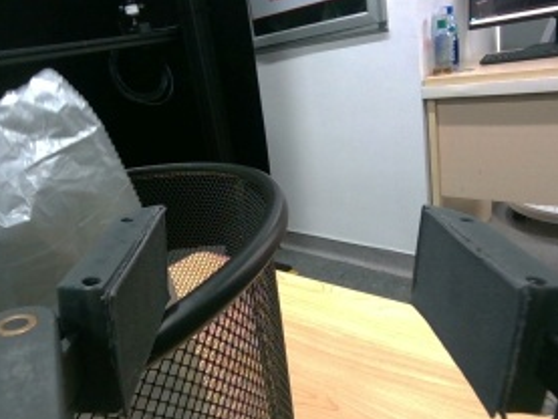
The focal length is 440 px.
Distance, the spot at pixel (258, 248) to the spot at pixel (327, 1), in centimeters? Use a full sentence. In the real scene, the spot at pixel (258, 248) and the spot at pixel (327, 1) are separated by 159 cm, point to point.
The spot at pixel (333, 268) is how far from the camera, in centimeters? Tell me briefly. The depth of the spot at pixel (333, 268) is 187 cm.
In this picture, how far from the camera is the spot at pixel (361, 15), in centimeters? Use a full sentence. In this image, the depth of the spot at pixel (361, 15) is roughly 149 cm.
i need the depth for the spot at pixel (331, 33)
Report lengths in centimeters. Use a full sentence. Relative to the camera, the spot at pixel (331, 33) sits at a depth of 159 cm.
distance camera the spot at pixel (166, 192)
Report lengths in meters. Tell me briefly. The depth of the spot at pixel (166, 192) is 0.27 m.
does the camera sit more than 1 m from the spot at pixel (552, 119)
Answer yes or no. Yes.
